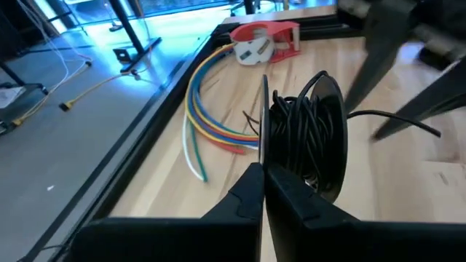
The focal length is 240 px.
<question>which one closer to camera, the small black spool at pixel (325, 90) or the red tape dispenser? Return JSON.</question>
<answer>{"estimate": "small black spool"}</answer>
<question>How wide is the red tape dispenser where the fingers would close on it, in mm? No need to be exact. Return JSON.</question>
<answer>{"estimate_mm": 81}</answer>
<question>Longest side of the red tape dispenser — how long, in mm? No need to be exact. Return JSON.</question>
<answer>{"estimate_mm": 123}</answer>
